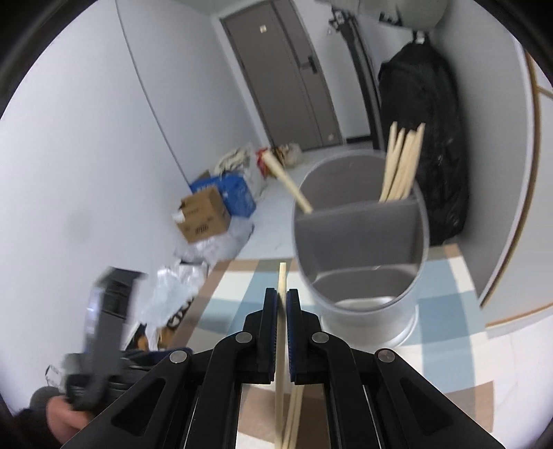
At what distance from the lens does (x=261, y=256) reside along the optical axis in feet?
3.578

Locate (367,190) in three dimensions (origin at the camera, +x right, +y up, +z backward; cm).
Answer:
(8.0, 4.6, -18.6)

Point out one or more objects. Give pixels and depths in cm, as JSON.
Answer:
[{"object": "chopstick", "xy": [282, 276], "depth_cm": 13.9}, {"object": "grey divided holder", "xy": [359, 241], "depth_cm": 18.2}]

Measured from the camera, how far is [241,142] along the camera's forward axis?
6.406 feet

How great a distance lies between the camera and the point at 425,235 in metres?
0.131

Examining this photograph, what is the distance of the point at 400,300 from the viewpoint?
0.129 m

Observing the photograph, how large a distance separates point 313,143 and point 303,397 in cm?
250.0

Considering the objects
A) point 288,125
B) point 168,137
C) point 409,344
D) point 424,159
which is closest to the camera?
point 409,344

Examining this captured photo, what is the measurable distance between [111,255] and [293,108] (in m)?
2.221

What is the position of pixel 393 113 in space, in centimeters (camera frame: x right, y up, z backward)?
(21.7, 24.9, -32.4)

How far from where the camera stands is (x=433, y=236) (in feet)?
1.177

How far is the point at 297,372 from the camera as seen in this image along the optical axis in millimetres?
64

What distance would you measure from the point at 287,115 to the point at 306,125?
0.252 meters

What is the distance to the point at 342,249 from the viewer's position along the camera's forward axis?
19.2 cm

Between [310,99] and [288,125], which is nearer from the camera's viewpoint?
[310,99]

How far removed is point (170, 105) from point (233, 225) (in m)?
0.961

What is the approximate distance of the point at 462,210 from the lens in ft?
1.009

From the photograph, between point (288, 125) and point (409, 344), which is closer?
point (409, 344)
